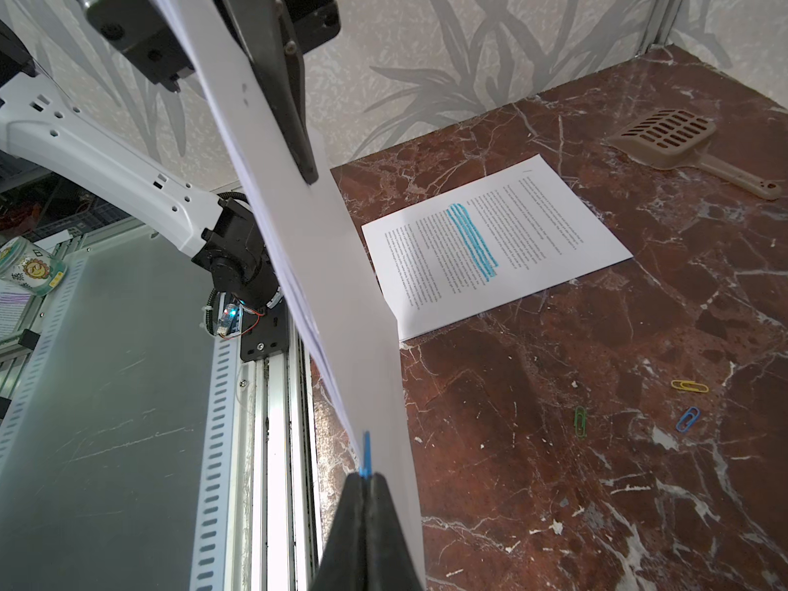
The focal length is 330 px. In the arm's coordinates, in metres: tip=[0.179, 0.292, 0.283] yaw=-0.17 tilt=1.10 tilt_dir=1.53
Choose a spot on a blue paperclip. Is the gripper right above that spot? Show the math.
Blue paperclip: at (366, 452)
Going straight down, the gripper lands at: (437, 532)
Error right in the picture ~ 0.000 m
Error up in the picture ~ 0.009 m
Picture right, in the arm's axes = (cos(yaw), sin(yaw)) = (cos(-0.17), sin(-0.17)) = (0.986, -0.169)
Picture up, in the arm's axes = (-sin(yaw), cos(yaw)) = (0.169, 0.986)
Move = error right * picture right + error up * picture up = 0.000 * (0.986, -0.169) + 0.009 * (0.169, 0.986) = (0.002, 0.009) m
Goal = tip + move = (0.179, 0.292) + (0.002, 0.009) = (0.181, 0.301) m
Distance to move = sqrt(0.002**2 + 0.009**2) = 0.009 m
Lined up (within 0.02 m)? 0.009 < 0.02, so yes
